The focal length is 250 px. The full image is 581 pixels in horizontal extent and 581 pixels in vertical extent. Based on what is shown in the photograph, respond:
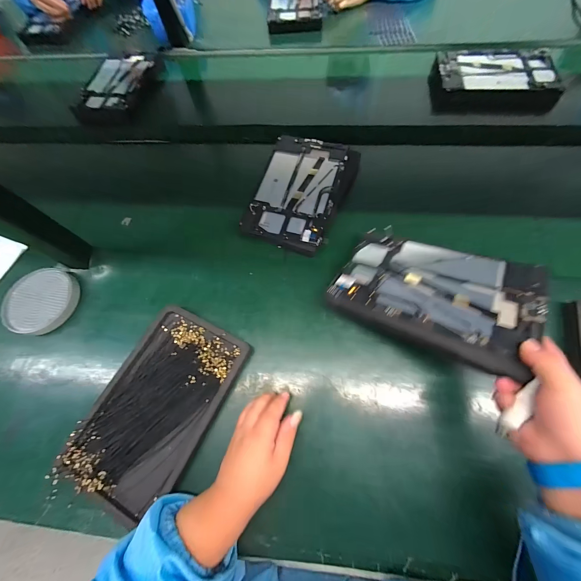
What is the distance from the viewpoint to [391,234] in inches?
16.13

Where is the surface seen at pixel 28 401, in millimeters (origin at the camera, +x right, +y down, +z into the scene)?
(-390, 165, 376)

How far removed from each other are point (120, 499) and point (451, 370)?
466mm

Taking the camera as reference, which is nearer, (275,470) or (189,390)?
(275,470)

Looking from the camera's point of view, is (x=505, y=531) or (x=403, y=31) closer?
(x=505, y=531)

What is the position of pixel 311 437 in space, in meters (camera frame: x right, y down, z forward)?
(0.028, 0.198, 0.342)

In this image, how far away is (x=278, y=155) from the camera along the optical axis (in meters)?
0.512

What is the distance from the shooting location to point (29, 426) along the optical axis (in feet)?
1.190

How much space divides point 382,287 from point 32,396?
53.8 cm

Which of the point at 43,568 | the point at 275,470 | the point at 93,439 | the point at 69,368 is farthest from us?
the point at 43,568

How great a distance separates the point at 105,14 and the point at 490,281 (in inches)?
49.57

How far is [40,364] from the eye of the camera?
396mm

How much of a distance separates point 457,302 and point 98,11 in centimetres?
124.6

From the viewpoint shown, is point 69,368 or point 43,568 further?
point 43,568

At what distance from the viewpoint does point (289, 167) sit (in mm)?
497

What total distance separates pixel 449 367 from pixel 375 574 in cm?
25.9

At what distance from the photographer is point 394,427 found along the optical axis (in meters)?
0.333

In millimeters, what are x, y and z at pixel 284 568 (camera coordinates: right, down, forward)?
(-7, 319, 291)

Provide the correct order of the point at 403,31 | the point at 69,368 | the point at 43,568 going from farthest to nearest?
the point at 43,568 > the point at 403,31 > the point at 69,368

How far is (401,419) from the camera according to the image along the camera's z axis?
336mm

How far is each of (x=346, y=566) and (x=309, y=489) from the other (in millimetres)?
81

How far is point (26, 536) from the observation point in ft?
3.466

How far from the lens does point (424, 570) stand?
0.280 meters
